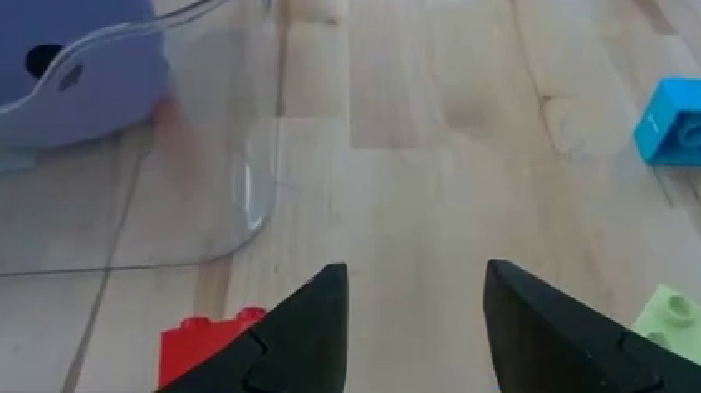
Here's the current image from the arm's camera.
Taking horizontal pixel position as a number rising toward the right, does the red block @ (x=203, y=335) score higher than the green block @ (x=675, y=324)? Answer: no
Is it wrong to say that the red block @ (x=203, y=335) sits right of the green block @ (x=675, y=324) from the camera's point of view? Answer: yes
